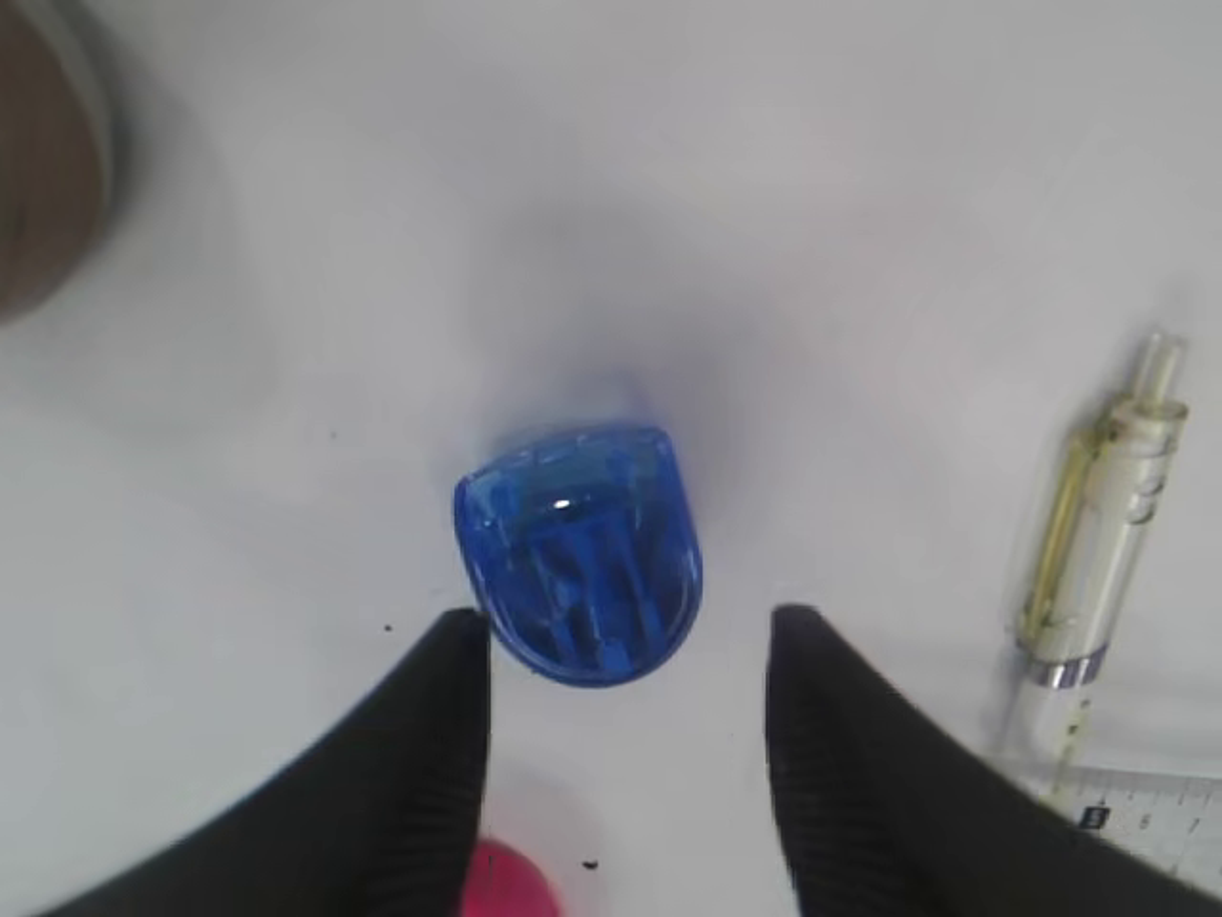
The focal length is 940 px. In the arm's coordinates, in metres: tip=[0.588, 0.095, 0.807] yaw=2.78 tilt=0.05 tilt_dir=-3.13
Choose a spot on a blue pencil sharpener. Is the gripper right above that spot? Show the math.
Blue pencil sharpener: pixel (577, 551)
Going straight down, the gripper lands at: (619, 570)
Gap right in the picture ≈ -0.006 m
Gap up in the picture ≈ 0.003 m
Picture right, in the arm's axes = (cos(yaw), sin(yaw)) = (cos(2.78), sin(2.78)) = (-0.935, 0.354)
Picture up, in the arm's axes = (-sin(yaw), cos(yaw)) = (-0.354, -0.935)
Move = gap right * picture right + gap up * picture up = -0.006 * (-0.935, 0.354) + 0.003 * (-0.354, -0.935) = (0.005, -0.005) m
Target = tip + move = (0.588, 0.095) + (0.005, -0.005) = (0.593, 0.090) m
Length of the move = sqrt(0.005^2 + (-0.005)^2) = 0.007 m
Lined up (within 0.02 m)? 0.007 < 0.02, so yes
